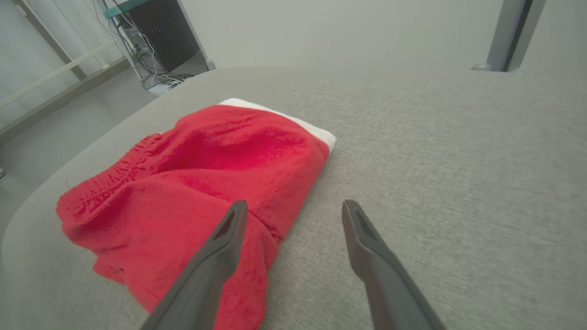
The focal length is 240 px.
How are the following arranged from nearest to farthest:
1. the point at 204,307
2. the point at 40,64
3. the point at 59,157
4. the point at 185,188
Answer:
the point at 204,307 → the point at 185,188 → the point at 59,157 → the point at 40,64

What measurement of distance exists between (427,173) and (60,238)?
35.7 centimetres

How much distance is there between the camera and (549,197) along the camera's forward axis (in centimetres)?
13.4

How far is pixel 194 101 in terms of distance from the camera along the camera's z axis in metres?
0.393

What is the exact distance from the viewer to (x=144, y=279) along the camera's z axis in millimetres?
122

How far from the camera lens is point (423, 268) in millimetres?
122

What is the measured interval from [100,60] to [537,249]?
3431mm

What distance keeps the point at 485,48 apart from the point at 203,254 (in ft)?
2.176

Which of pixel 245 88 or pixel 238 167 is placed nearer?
pixel 238 167

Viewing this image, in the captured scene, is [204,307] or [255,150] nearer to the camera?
[204,307]

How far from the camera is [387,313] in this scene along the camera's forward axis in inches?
2.29

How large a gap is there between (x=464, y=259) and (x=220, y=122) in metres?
0.170

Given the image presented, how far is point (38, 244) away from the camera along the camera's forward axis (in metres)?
0.238

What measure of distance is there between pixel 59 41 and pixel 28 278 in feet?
10.289

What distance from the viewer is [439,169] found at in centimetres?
16.8

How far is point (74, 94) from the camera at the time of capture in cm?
234.9

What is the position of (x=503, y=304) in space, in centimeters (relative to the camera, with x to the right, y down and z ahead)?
(9.9, 6.5, 10.2)

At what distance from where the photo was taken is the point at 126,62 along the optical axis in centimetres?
256.3

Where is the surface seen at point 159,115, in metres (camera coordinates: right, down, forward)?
(-0.225, -0.082, 0.395)

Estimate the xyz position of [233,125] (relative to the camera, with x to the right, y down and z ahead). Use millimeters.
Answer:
(-43, -28, 169)

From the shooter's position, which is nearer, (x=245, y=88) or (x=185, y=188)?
(x=185, y=188)

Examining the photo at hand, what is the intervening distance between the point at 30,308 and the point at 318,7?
0.775 m

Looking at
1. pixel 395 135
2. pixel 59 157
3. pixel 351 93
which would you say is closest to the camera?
pixel 395 135
